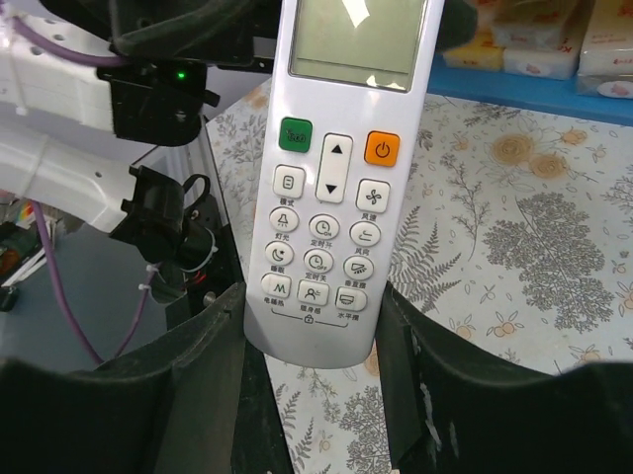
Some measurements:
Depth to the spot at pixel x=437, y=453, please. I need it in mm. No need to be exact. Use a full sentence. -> The z-distance from the camera to the spot at pixel x=437, y=453 is 70 mm.
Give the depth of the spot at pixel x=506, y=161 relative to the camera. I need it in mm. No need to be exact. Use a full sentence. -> The estimated depth of the spot at pixel x=506, y=161 from the camera is 394 mm.
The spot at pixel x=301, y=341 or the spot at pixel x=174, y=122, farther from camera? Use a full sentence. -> Looking at the spot at pixel x=301, y=341 and the spot at pixel x=174, y=122, the one further back is the spot at pixel x=174, y=122.
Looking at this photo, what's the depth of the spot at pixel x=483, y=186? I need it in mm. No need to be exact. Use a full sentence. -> The distance from the camera to the spot at pixel x=483, y=186 is 395 mm.
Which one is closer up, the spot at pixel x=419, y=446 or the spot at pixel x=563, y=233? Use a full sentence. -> Comparing how far the spot at pixel x=419, y=446 and the spot at pixel x=563, y=233 are from the camera, the nearer is the spot at pixel x=419, y=446.
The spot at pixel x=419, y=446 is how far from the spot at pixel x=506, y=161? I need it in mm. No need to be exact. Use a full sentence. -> Between the spot at pixel x=506, y=161 and the spot at pixel x=419, y=446, the distance is 381 mm.
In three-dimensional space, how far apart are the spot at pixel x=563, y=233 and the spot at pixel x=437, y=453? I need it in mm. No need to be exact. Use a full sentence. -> As the crow flies, the spot at pixel x=563, y=233 to the spot at pixel x=437, y=453 is 337 mm.
